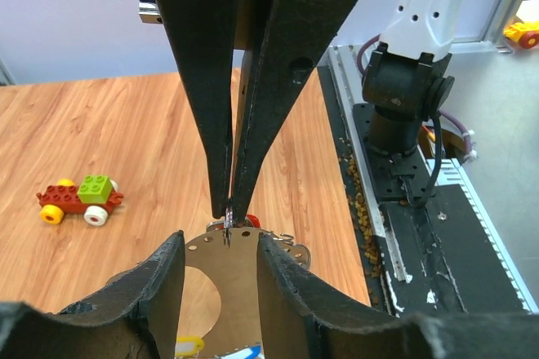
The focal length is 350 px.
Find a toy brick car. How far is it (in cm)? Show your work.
Location: (91, 199)
Endpoints: (39, 200), (121, 200)
Apparent span = 121 - 39 = 82 px
Actual span: about 11.0 cm
Distance from the camera = focal length * actual span / apparent span = 350 * 11.0 / 82 = 47.0 cm
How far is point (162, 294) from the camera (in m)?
0.09
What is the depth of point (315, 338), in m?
0.06
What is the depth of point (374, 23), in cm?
66.9
